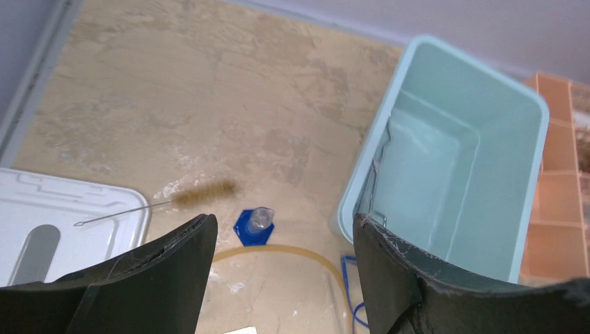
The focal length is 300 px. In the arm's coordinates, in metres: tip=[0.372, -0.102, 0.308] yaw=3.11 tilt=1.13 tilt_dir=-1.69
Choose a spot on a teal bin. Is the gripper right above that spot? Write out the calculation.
Teal bin: pixel (443, 181)
Spot straight below the gripper: (255, 246)
Offset right in the image ≈ 0.308 m
Offset up in the image ≈ 0.107 m
Image right, in the arm's axes = (cos(yaw), sin(yaw)) = (cos(3.11), sin(3.11)) = (-1.000, 0.032)
Image up, in the arm's axes = (-sin(yaw), cos(yaw)) = (-0.032, -1.000)
Move = offset right × image right + offset up × image up = 0.308 × (-1.000, 0.032) + 0.107 × (-0.032, -1.000) = (-0.311, -0.097) m
Goal = tip + move = (0.372, -0.102) + (-0.311, -0.097) = (0.061, -0.199) m
Length of the move = √((-0.311)² + (-0.097)²) = 0.326 m
Lined up (within 0.02 m)? 0.326 ≥ 0.02, so no
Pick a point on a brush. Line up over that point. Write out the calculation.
Brush: pixel (213, 191)
Spot straight below the gripper: (255, 246)
Offset right in the image ≈ -0.063 m
Offset up in the image ≈ 0.077 m
Image right, in the arm's axes = (cos(yaw), sin(yaw)) = (cos(3.11), sin(3.11)) = (-1.000, 0.032)
Image up, in the arm's axes = (-sin(yaw), cos(yaw)) = (-0.032, -1.000)
Move = offset right × image right + offset up × image up = -0.063 × (-1.000, 0.032) + 0.077 × (-0.032, -1.000) = (0.061, -0.079) m
Goal = tip + move = (0.372, -0.102) + (0.061, -0.079) = (0.433, -0.181) m
Length of the move = √(0.061² + (-0.079)²) = 0.100 m
Already lined up (within 0.02 m)? 0.100 ≥ 0.02, so no
